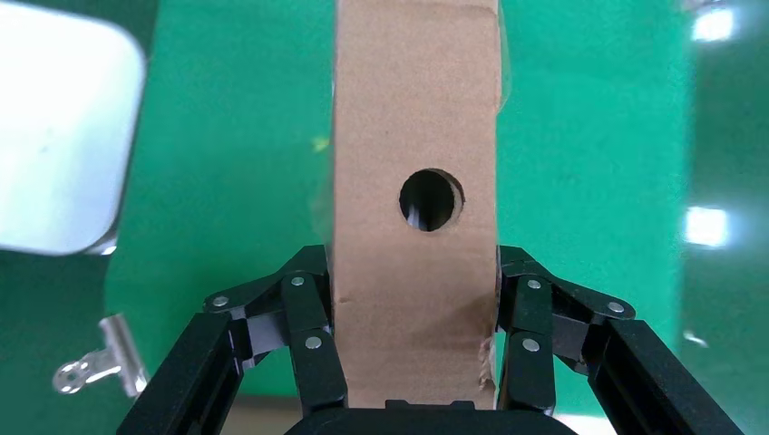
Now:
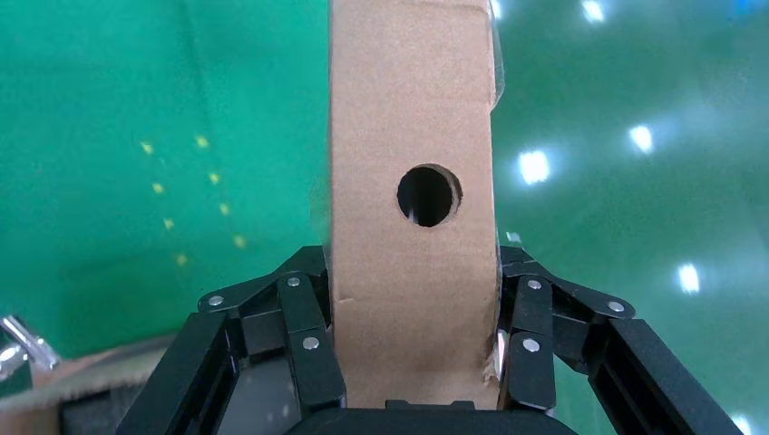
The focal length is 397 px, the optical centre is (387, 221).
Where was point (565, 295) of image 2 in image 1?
on the gripper
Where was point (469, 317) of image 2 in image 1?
moved
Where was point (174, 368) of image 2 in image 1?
on the gripper
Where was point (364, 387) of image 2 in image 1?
moved
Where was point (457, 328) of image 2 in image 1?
moved
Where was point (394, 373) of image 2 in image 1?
moved
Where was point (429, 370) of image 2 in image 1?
moved
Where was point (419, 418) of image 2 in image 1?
on the gripper
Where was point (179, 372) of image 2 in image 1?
on the gripper
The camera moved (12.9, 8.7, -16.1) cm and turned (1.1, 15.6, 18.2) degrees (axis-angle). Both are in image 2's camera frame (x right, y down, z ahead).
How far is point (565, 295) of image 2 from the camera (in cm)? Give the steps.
Same point in image 1: it moves with the camera, so can't triangulate
Depth ≈ 11.7 cm
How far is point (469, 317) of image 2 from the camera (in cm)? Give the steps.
Same point in image 1: it moved, so can't triangulate
Depth ≈ 11.9 cm
